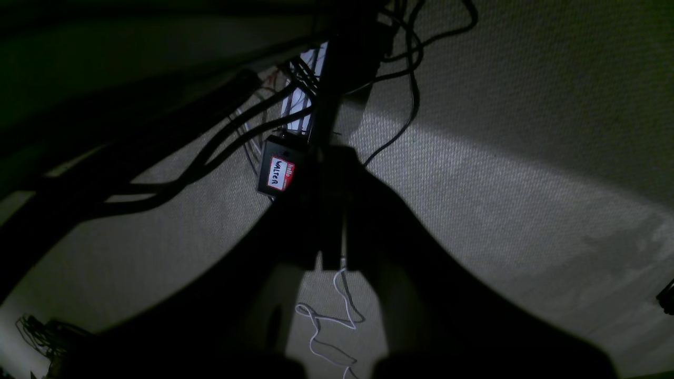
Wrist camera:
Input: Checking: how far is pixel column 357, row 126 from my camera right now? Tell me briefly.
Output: Close to 51.6 cm.
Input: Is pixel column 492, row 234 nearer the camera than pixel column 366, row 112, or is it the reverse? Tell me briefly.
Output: Pixel column 366, row 112 is closest.
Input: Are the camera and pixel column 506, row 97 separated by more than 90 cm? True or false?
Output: False.
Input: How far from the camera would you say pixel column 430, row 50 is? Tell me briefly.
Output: Roughly 43.5 cm.
